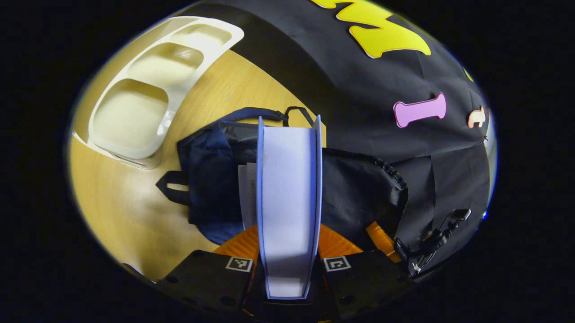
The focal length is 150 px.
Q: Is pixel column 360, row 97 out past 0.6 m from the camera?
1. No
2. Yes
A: 1
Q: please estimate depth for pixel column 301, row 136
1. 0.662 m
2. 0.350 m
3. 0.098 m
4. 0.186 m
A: 3
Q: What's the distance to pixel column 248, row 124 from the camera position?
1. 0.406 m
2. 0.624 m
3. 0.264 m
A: 3
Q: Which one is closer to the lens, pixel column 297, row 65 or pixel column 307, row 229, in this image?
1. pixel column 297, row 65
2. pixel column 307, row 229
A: 2
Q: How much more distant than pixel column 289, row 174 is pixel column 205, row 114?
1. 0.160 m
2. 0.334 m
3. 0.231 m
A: 1
